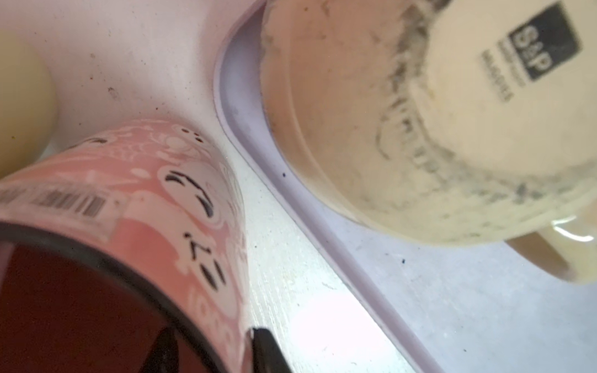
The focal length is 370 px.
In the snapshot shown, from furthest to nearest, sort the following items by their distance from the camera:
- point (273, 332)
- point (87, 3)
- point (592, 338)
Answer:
point (592, 338) → point (273, 332) → point (87, 3)

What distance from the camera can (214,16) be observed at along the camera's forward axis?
0.149 m

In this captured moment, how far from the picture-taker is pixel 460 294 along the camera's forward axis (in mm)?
203

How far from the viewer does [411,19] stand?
0.249ft

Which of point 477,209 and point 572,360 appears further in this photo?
point 572,360

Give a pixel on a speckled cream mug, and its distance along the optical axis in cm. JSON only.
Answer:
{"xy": [483, 46], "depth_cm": 7.9}

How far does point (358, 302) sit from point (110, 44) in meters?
0.164

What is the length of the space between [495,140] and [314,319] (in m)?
0.138

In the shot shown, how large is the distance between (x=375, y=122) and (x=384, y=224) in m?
0.031

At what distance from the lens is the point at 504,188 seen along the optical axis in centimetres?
9.0

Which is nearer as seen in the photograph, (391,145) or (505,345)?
(391,145)

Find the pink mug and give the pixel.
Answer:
(168, 172)

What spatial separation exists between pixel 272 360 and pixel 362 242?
0.109 meters

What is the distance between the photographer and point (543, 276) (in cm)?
20.7

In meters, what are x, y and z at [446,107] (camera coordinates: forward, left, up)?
(0.082, -0.028, 0.015)

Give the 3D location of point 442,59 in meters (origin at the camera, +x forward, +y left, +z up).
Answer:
(0.079, -0.027, 0.024)

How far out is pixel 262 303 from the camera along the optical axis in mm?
193

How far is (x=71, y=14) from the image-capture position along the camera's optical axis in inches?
5.44

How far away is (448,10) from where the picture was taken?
0.250 ft
